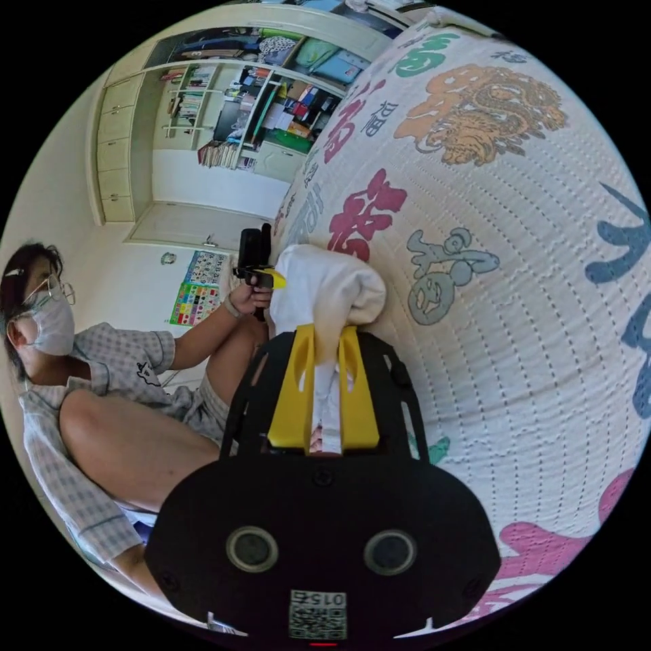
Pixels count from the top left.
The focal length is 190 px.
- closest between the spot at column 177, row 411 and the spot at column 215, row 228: the spot at column 177, row 411
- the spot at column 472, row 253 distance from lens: 8 cm
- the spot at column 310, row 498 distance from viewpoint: 4 cm
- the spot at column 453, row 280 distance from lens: 10 cm
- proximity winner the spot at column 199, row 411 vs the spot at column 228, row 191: the spot at column 199, row 411
